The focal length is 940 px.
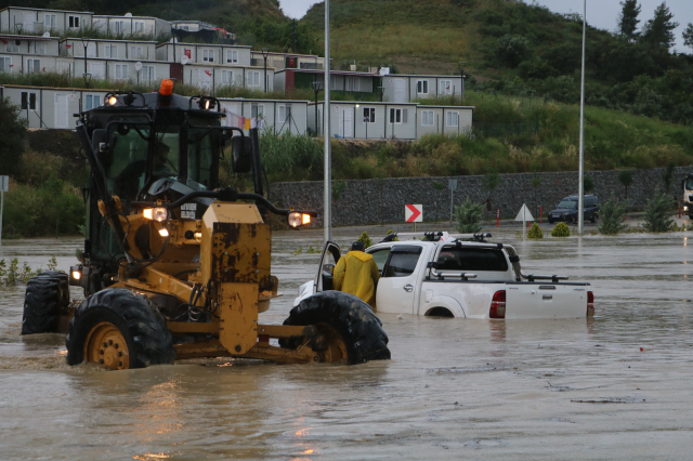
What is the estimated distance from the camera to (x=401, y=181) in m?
60.9

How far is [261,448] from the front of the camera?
6098 mm

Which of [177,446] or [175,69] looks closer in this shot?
[177,446]

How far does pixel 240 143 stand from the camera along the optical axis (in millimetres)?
9812

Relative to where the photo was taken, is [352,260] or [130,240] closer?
[130,240]

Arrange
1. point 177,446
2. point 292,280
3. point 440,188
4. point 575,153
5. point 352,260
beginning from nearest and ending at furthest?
point 177,446 < point 352,260 < point 292,280 < point 440,188 < point 575,153

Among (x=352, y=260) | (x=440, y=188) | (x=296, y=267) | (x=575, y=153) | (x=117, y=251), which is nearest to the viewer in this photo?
(x=117, y=251)

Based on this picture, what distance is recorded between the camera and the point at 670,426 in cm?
659

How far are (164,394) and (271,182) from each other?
49856 millimetres

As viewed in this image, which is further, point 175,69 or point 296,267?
point 175,69

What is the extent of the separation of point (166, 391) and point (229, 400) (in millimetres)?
659

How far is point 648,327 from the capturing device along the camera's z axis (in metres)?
14.0

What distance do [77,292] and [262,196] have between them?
37.8ft

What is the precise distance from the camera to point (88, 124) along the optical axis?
10469mm

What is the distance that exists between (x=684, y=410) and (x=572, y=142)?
2866 inches

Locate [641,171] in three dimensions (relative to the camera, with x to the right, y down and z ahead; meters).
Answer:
(23.32, -4.66, 74.06)

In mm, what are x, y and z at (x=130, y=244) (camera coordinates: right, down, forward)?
(-2250, 141, 9758)

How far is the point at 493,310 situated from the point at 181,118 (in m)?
5.46

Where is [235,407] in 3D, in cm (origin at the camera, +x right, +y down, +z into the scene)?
(-89, 142, 752)

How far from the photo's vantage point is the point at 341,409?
7406mm

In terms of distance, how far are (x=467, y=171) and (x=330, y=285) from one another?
52951mm

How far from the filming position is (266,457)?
586 cm

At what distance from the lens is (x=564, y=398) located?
782 cm
